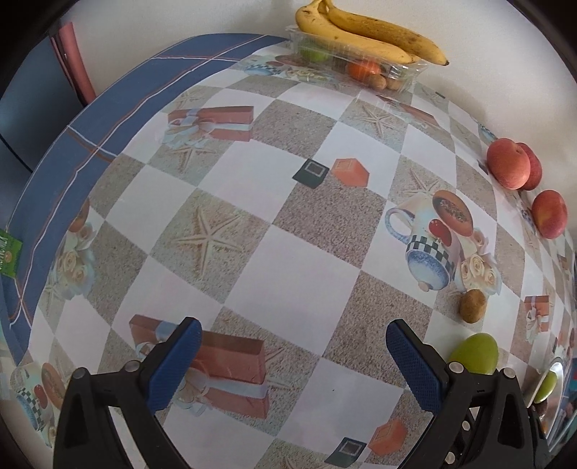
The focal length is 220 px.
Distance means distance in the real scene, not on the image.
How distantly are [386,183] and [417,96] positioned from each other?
221mm

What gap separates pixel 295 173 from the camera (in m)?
0.155

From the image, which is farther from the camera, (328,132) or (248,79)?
(248,79)

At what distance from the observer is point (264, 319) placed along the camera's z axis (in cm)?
12.4

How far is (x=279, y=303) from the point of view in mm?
127

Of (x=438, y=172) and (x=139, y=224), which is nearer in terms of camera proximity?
(x=139, y=224)

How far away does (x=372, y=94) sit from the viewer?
20.4cm

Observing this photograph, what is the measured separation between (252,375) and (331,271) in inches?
3.10

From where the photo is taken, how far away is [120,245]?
0.423ft

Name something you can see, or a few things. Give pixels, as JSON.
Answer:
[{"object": "mango", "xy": [474, 353]}]

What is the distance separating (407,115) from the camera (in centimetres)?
19.7

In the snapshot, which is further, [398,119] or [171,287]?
[398,119]

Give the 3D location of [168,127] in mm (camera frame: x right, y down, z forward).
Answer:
(-119, -122, 165)

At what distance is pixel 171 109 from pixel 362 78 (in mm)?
231

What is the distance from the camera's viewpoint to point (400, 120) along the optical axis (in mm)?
189

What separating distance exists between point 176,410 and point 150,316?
0.064 m

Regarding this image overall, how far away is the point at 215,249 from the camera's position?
13.4cm

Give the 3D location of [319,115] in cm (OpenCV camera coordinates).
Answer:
(2.6, -12.8, 17.7)
